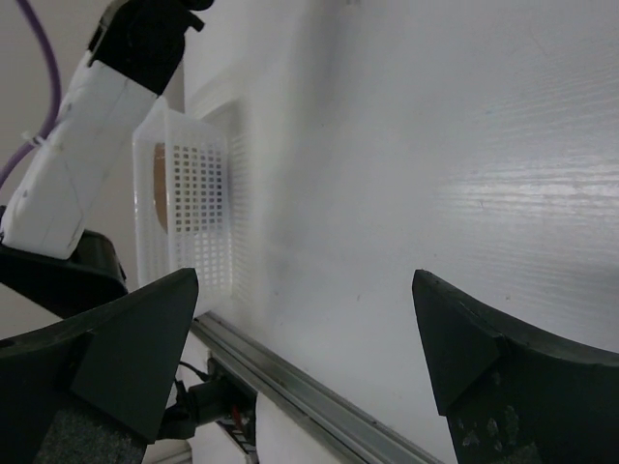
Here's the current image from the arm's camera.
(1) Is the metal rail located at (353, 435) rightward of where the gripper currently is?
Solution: Yes.
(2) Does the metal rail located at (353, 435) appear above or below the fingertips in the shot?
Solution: Below.
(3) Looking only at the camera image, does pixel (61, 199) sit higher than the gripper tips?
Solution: Yes.
